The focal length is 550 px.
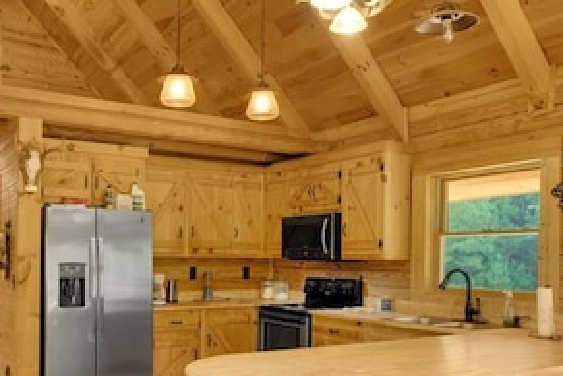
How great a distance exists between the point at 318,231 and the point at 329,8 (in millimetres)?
3209

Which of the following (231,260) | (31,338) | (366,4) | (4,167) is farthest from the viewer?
(231,260)

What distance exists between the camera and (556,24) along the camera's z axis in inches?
148

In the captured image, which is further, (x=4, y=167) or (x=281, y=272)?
(x=281, y=272)

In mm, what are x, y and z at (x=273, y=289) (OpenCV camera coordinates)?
(-105, 1098, 5842)

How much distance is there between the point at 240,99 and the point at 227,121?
0.51 metres

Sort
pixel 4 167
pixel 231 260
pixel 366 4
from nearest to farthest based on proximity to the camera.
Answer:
pixel 366 4 → pixel 4 167 → pixel 231 260

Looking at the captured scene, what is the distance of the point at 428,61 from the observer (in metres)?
4.38

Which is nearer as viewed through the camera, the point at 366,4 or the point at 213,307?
the point at 366,4

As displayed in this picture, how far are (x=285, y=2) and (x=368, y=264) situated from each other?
235 centimetres

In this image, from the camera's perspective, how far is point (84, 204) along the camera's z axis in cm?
435

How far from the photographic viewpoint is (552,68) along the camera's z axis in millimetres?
3988

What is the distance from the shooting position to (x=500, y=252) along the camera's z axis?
431cm

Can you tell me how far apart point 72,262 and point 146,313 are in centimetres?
76

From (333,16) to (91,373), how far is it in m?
3.21

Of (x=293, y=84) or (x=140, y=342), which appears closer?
(x=140, y=342)

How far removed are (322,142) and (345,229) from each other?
1015 mm

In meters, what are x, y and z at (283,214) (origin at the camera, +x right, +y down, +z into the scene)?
(-0.01, 0.29, 5.74)

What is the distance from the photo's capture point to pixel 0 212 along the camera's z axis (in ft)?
15.3

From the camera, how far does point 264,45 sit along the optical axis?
488 centimetres

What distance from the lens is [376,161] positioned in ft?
15.7

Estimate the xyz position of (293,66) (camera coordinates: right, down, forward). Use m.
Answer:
(0.06, -1.01, 5.01)

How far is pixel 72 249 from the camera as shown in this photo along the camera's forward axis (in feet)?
13.5
